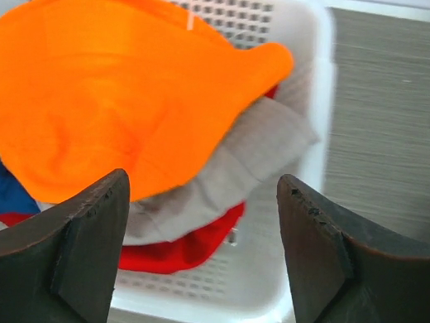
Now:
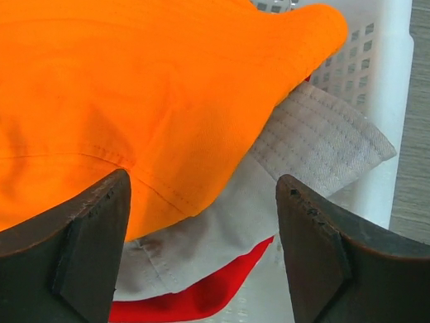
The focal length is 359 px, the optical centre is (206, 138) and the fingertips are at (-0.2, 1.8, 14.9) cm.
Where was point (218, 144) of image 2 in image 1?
[200, 137]
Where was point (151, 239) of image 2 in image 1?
[152, 207]
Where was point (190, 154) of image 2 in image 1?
[180, 144]
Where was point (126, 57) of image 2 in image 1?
[138, 79]
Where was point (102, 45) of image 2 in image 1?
[121, 71]
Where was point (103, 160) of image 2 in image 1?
[119, 149]
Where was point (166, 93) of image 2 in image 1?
[165, 103]
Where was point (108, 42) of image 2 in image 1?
[126, 69]
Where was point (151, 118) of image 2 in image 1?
[154, 120]
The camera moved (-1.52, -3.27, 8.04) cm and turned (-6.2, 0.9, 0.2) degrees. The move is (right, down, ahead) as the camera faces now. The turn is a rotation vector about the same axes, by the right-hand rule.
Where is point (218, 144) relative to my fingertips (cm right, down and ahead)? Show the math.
Same point in image 1: (200, 137)
Lens distortion: small
Corrected for the turn = (200, 137) rotated by (6.2, -0.9, -0.2) degrees = (194, 98)
Disparity in y = 98 - 144 = -46 px
Pixels from centre = 98 - 138 = -40 px
Depth = (focal length * move down - pixels from centre * move ahead) / disparity = (359 * (-3.27) - (-40) * 8.04) / (-46) = (-1173.93 - (-321.6)) / (-46) = -852.33 / (-46) = 18.5 cm
Right of the camera = (x - centre x) * depth / focal length = (218 - 206) * 18.5 / 359 = 0.6 cm
Down from the camera = (y - centre y) * depth / focal length = (144 - 138) * 18.5 / 359 = 0.3 cm
From the fingertips = (right, down, depth) - fingertips = (0.6, 0.3, 18.5) - (-0.2, 1.8, 14.9) = (0.8, -1.5, 3.6) cm
Is that point where the fingertips would close? no
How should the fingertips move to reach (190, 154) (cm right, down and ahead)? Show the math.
Same point in image 1: (180, 144)
Lens distortion: small
Corrected for the turn = (180, 144) rotated by (6.2, -0.9, -0.2) degrees = (174, 105)
Disparity in y = 105 - 154 = -49 px
Pixels from centre = 105 - 138 = -33 px
Depth = (focal length * move down - pixels from centre * move ahead) / disparity = (359 * (-3.27) - (-33) * 8.04) / (-49) = (-1173.93 - (-265.32)) / (-49) = -908.61 / (-49) = 18.5 cm
Right of the camera = (x - centre x) * depth / focal length = (190 - 206) * 18.5 / 359 = -0.8 cm
Down from the camera = (y - centre y) * depth / focal length = (154 - 138) * 18.5 / 359 = 0.8 cm
From the fingertips = (right, down, depth) - fingertips = (-0.8, 0.8, 18.5) - (-0.2, 1.8, 14.9) = (-0.6, -1.0, 3.6) cm
Is that point where the fingertips would close? no
